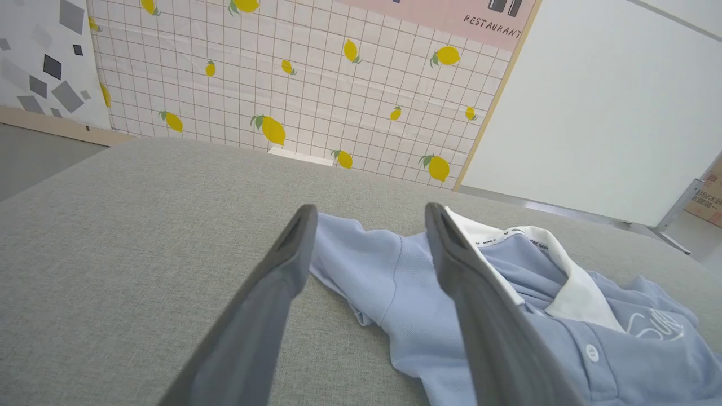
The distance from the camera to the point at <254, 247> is 0.267 m.
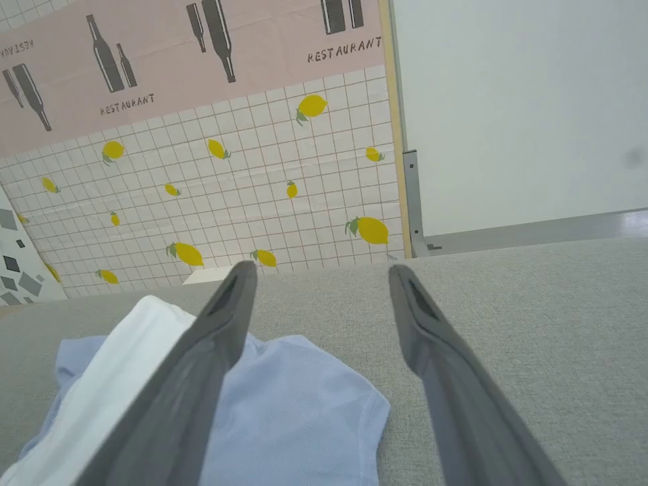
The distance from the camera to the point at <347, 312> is 0.351 m.
